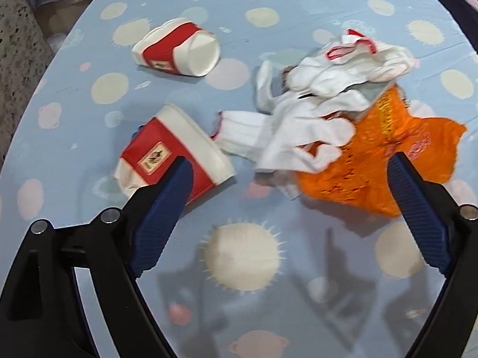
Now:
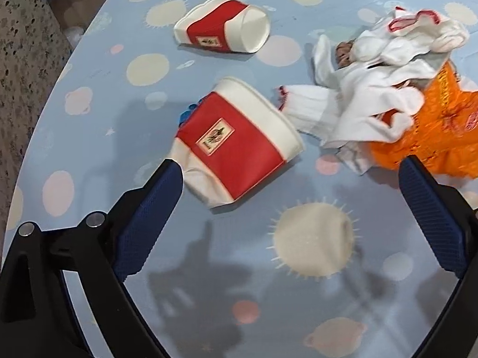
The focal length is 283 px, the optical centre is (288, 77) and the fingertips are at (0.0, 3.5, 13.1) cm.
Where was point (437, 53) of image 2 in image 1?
[375, 83]
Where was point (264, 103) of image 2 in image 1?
[197, 130]
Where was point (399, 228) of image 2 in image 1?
[321, 253]
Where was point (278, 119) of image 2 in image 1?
[208, 145]
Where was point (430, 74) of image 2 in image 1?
[361, 106]
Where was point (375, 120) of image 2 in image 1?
[301, 150]
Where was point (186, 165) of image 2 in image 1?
[129, 181]
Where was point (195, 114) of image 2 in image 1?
[139, 136]
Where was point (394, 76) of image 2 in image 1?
[322, 108]
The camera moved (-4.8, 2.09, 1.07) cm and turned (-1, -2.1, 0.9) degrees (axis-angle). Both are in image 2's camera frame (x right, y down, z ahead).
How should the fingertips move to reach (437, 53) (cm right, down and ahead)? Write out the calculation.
Match in image 1: (375, 83)
Lens distortion: too large to triangulate
Depth ≈ 23.0 cm
Right of the camera ≈ 13.4 cm
Down from the camera ≈ -2.2 cm
Offset = (right, down, depth) − fingertips = (13.4, -2.2, 23.0) − (0.0, 3.5, 13.1) = (13.4, -5.7, 9.9) cm
Would closing now pinch that exact spot? no
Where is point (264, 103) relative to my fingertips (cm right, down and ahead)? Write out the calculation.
Match in image 1: (197, 130)
Lens distortion: too large to triangulate
Depth ≈ 21.3 cm
Right of the camera = (x − centre x) × depth / focal length = (264 − 288) × 21.3 / 283 = -1.8 cm
Down from the camera = (y − centre y) × depth / focal length = (103 − 77) × 21.3 / 283 = 2.0 cm
Offset = (right, down, depth) − fingertips = (-1.8, 2.0, 21.3) − (0.0, 3.5, 13.1) = (-1.8, -1.5, 8.2) cm
Would closing now pinch that exact spot? no
